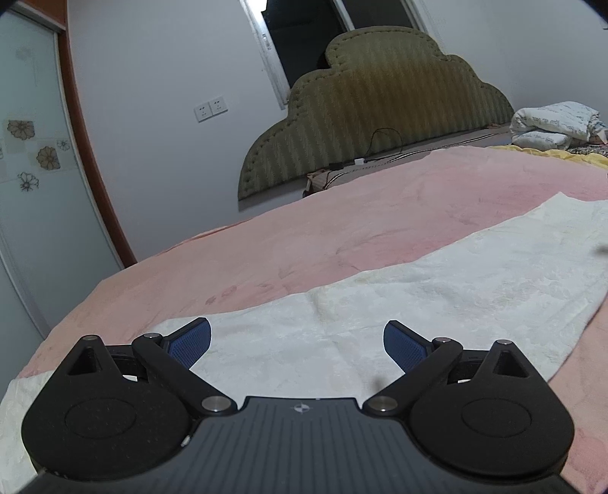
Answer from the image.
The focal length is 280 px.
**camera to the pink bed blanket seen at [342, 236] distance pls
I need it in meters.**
0.427

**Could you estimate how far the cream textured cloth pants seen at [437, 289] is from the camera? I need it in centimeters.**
21.2

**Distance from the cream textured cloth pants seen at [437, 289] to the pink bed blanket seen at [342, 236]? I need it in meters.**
0.227

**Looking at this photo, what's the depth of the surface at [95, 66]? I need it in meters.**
1.040

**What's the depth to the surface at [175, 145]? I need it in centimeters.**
129.9

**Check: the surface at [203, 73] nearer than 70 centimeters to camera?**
no

